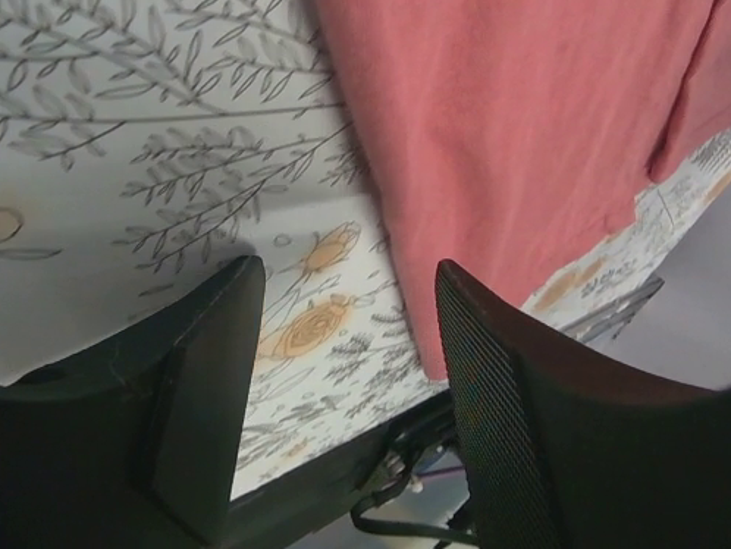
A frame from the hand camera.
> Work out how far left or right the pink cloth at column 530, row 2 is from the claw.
right by 0.046 m
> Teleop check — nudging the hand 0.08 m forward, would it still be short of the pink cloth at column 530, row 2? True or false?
false
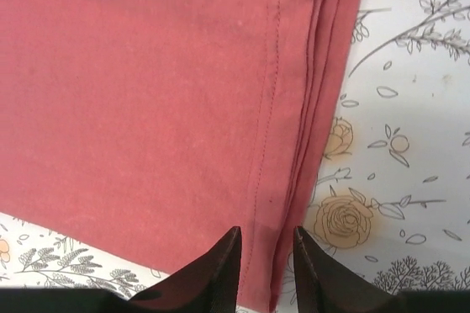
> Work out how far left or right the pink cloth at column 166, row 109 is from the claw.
left by 0.053 m
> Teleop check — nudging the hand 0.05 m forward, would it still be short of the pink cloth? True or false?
true
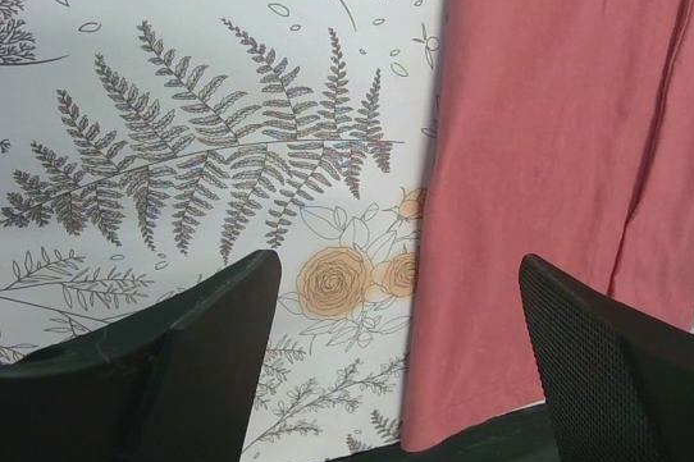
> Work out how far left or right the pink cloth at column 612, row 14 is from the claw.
right by 0.118 m
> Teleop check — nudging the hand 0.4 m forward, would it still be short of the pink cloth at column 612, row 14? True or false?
false
